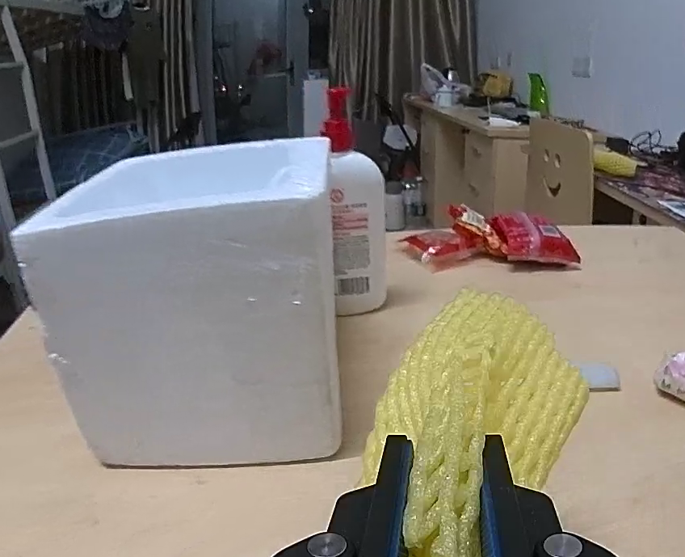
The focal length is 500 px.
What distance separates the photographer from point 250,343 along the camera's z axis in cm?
25.1

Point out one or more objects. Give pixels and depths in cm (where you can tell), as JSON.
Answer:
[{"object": "table", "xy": [34, 528]}, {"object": "box", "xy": [195, 293], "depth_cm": 23.8}]

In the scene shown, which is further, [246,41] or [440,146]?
[246,41]

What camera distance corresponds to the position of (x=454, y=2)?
3280 millimetres

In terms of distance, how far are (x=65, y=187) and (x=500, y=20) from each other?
290.2cm

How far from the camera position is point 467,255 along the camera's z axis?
54.5 centimetres

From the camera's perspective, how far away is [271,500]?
26.1cm

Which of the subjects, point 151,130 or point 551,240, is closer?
point 551,240

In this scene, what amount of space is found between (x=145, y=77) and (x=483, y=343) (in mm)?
3640

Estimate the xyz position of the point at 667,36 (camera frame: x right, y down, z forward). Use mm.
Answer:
(1071, -888, 1315)

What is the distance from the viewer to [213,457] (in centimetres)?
28.3

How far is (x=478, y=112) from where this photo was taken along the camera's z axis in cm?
230.6

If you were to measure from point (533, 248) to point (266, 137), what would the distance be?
3.603 meters

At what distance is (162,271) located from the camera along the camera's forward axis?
23.3 centimetres

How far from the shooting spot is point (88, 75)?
333.2 centimetres

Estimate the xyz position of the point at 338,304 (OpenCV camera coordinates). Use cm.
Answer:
(-0.4, 2.3, 44.6)

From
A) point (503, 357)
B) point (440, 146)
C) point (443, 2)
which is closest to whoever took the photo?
point (503, 357)

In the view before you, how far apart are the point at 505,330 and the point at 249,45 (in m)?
3.943
